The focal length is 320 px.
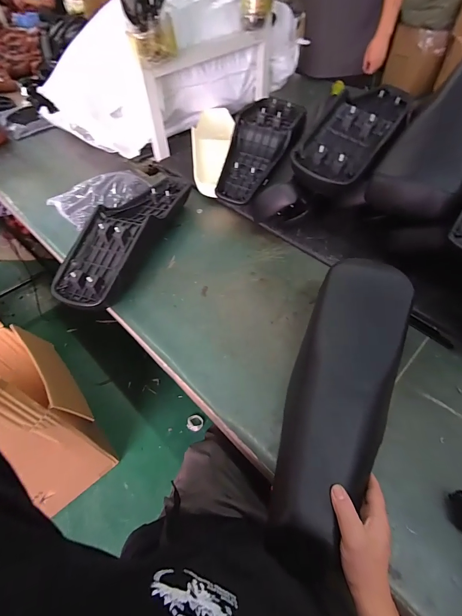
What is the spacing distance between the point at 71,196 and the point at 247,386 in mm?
889

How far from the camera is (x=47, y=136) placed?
1.48 m

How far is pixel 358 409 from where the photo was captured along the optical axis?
0.50 m

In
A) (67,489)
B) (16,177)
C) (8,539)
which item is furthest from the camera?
(16,177)

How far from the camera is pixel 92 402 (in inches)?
59.19

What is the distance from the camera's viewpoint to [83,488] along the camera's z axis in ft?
3.77

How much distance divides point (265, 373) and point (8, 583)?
487 mm

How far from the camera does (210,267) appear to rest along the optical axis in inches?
33.69

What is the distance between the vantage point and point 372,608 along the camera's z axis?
36.9cm

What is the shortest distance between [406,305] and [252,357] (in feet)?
1.00

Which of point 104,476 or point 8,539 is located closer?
point 8,539

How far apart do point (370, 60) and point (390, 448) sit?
178.8 centimetres

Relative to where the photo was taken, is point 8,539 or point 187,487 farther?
point 187,487

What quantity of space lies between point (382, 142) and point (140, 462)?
1317mm

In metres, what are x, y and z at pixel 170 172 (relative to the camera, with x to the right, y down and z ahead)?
(-0.223, -0.496, 1.161)

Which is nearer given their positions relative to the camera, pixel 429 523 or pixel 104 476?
pixel 429 523

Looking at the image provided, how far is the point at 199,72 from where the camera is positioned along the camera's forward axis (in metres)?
1.17

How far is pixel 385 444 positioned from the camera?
534 mm

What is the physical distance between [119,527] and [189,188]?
3.928 feet

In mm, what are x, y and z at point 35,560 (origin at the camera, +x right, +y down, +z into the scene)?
(-134, 174, 218)

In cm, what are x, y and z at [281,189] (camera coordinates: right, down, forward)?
(12.5, -29.3, 78.6)

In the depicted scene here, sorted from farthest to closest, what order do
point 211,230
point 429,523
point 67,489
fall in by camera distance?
point 67,489 → point 211,230 → point 429,523

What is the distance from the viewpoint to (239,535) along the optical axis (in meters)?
0.46
